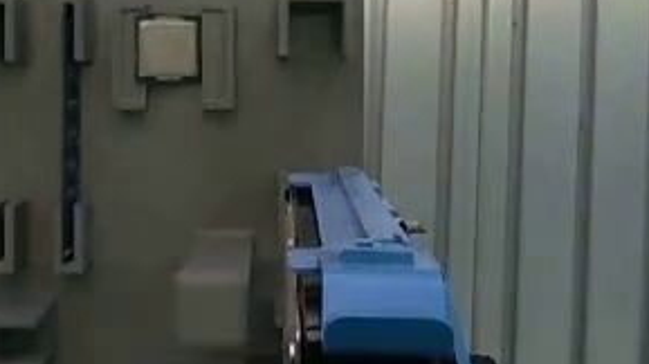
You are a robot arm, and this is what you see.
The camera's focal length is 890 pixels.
If you covered the half of the photo that doesn't show the chip at <169, 48>, which half would stay visible, right or left?
Answer: Left
If the screen darkens row by row starting at the bottom, which of the disk or the chip at <169, 48> goes dark first?
Answer: The disk
If this photo were cut into a left photo and a right photo, which one, right or left, would the chip at <169, 48> mostly fit into?
Answer: Left
Considering only the chip at <169, 48> and the disk, is the disk in the background or the foreground?
Answer: The foreground
